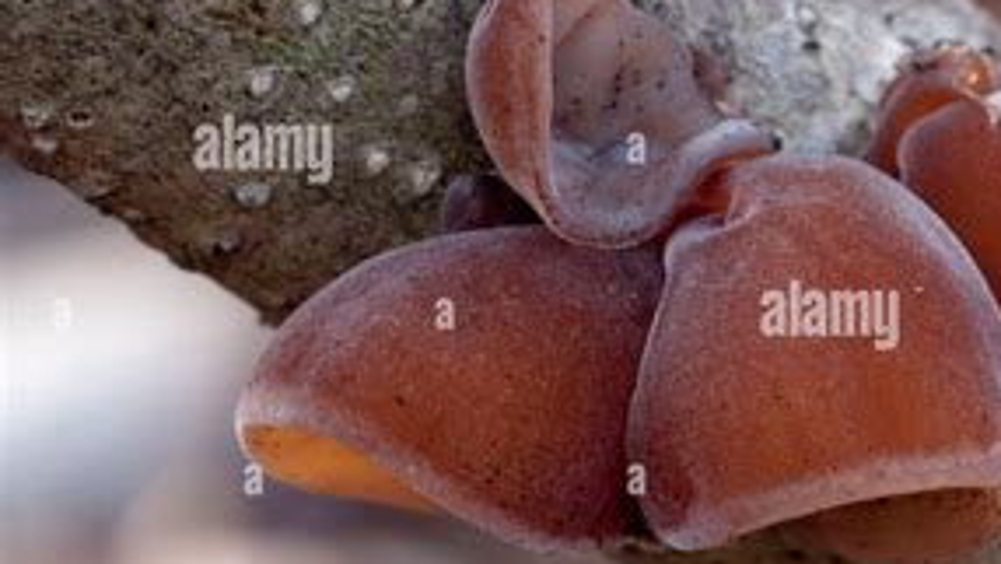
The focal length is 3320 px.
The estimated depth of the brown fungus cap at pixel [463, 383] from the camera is 23 cm.
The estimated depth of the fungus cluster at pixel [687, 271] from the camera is 24 cm.
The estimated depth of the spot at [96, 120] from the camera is 24 cm.
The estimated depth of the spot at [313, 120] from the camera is 24 cm.
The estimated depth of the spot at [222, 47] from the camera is 24 cm.
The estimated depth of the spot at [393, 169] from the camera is 25 cm.
